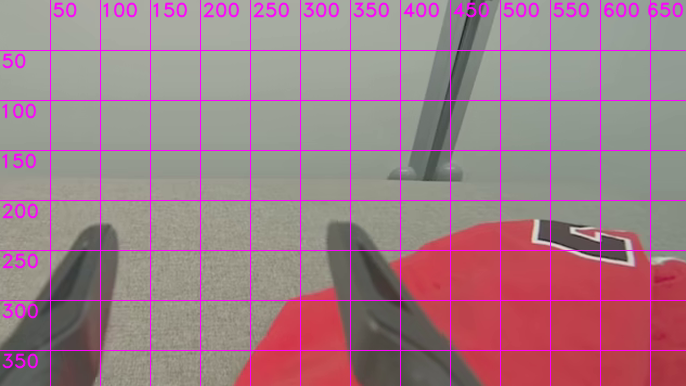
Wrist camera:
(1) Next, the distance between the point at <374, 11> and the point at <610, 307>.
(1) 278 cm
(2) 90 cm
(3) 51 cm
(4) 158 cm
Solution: (3)
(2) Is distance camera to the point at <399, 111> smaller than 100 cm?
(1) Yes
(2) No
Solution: (1)
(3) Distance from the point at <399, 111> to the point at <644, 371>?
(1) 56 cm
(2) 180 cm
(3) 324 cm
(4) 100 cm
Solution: (1)
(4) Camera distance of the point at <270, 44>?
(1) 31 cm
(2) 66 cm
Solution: (2)
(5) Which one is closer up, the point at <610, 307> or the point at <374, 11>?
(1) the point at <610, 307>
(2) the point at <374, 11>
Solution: (1)
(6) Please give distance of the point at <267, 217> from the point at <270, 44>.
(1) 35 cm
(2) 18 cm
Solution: (1)
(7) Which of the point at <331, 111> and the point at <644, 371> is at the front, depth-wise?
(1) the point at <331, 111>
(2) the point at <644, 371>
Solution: (2)
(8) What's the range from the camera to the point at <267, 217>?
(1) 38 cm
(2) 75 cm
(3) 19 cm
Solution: (1)
